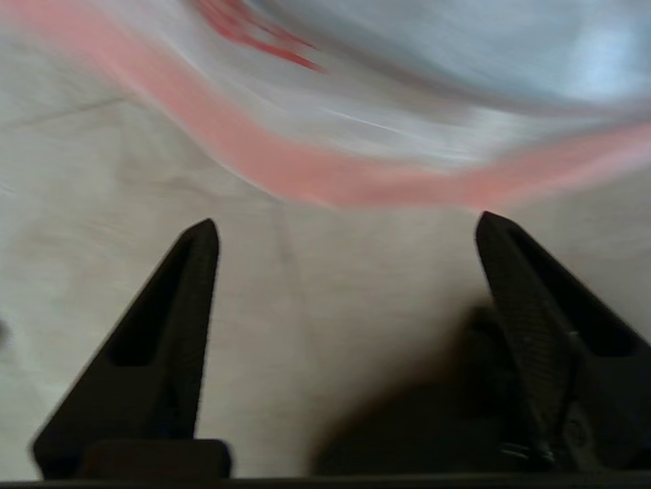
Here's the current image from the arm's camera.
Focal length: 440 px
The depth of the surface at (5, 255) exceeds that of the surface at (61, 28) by 61mm.
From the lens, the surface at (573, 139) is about 466mm away.
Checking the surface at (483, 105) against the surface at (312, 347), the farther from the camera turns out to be the surface at (312, 347).
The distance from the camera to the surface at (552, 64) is 430mm.
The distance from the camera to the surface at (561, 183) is 483mm.
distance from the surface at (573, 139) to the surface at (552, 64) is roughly 82mm
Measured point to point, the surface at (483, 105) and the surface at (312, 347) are 309mm apart.
